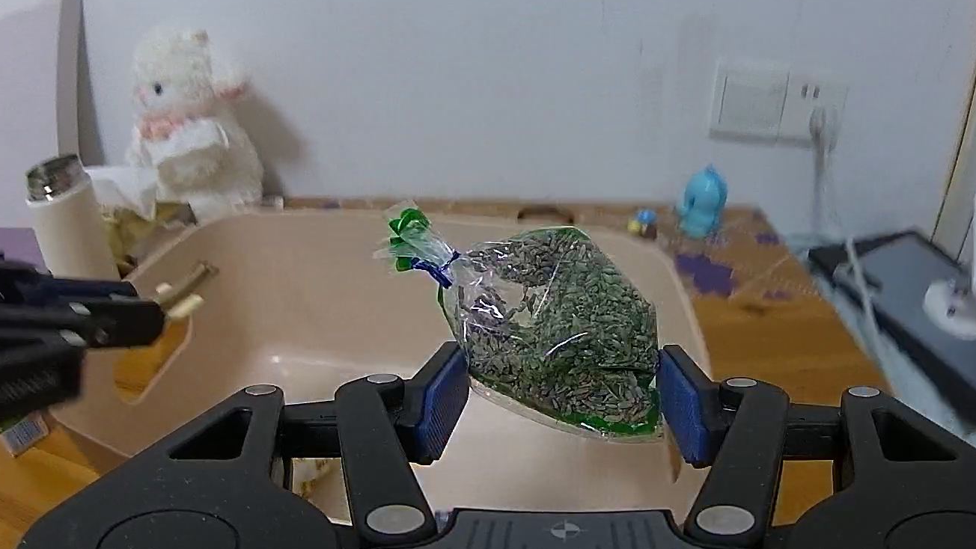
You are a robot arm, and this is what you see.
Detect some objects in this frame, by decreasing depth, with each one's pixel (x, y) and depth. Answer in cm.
1. white wall socket: [761, 101]; 61.4 cm
2. blue toy figurine: [701, 204]; 57.6 cm
3. white plush toy: [186, 129]; 45.6 cm
4. beige plastic bin: [301, 303]; 35.4 cm

